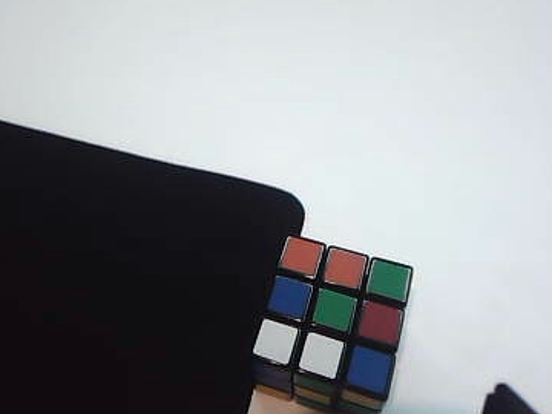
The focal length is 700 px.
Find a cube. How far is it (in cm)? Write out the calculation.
Pixel: (333, 319)
Edge pixels: (312, 406), (354, 251)
Apparent span = √((354 − 312)² + (406 − 251)²) = 161 px
Actual span ≈ 7.1 cm
Distance from the camera = focal length × actual span ÷ apparent span = 700 × 7.1 ÷ 161 = 30.9 cm
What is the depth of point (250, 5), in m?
0.460
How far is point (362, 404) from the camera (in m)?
0.282
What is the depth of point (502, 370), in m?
0.328
